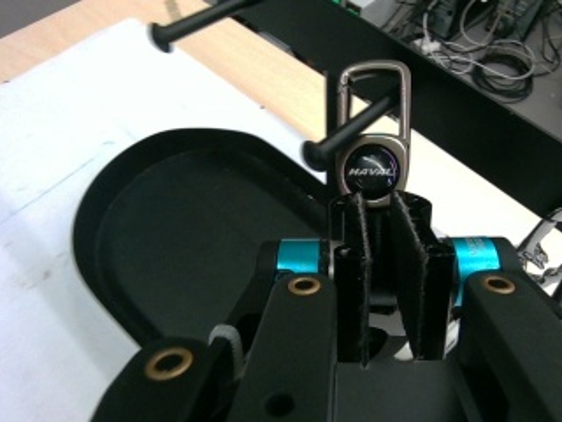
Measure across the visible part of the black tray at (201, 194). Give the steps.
Real size: about 15.5 cm
Edge pixels: (100, 301), (274, 148)
Size in the image = sqrt((274 - 100)^2 + (301 - 148)^2) = 232 px
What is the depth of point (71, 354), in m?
0.237
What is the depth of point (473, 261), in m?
0.082
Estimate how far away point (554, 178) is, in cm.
10.0
